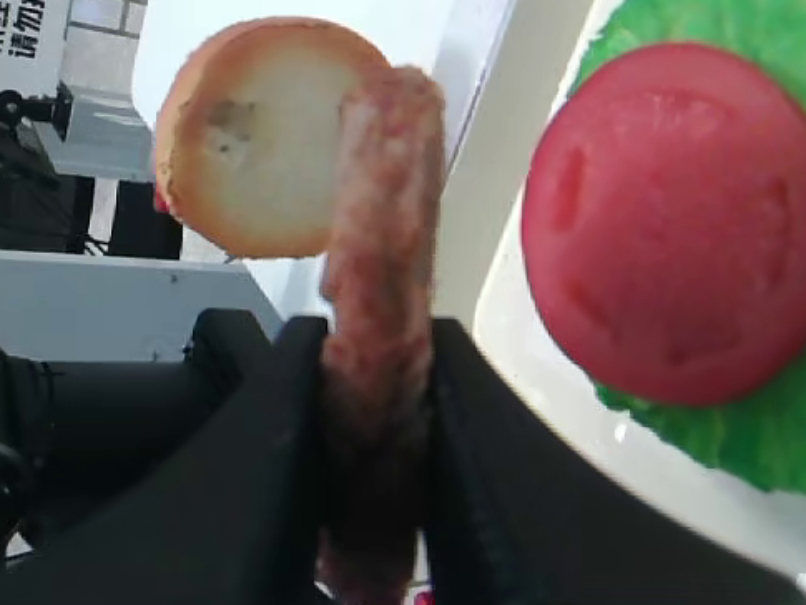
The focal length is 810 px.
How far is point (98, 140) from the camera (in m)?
1.19
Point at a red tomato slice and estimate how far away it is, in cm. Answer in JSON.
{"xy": [688, 215], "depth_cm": 18.0}
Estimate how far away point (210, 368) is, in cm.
44.8
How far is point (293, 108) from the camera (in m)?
0.29
